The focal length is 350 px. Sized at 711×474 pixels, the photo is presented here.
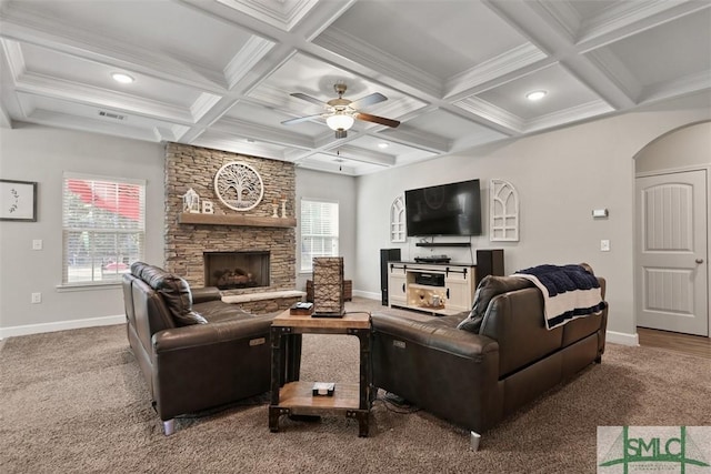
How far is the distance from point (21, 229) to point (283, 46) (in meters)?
4.07

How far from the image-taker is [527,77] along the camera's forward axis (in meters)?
3.42

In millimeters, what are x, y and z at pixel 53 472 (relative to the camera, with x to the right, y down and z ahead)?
(-1473, 1150, 1729)

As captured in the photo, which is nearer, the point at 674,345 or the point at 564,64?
the point at 564,64

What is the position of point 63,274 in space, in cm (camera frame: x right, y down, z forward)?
(-371, 48, 451)

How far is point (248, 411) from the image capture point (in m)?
2.33

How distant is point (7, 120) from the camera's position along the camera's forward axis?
159 inches

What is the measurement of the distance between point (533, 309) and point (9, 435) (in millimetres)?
3215

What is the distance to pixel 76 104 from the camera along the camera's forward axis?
13.4 ft

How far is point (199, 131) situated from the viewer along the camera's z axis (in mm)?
4664

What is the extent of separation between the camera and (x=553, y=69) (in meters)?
3.28

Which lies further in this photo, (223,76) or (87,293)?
(87,293)

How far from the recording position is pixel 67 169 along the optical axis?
14.9 feet

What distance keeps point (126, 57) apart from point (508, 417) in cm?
389

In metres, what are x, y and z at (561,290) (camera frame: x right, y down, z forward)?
(1.45, 0.38, 2.50)

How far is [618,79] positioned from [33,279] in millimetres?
6795

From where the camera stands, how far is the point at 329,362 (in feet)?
10.7

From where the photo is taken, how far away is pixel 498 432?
2062 millimetres

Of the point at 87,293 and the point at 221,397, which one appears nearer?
the point at 221,397

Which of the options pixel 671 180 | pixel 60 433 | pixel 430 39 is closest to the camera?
pixel 60 433

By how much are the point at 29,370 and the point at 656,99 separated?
6503 millimetres

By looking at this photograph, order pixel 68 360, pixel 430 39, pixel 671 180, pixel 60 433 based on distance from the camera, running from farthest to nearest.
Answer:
pixel 671 180
pixel 68 360
pixel 430 39
pixel 60 433

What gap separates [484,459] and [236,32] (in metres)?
3.29
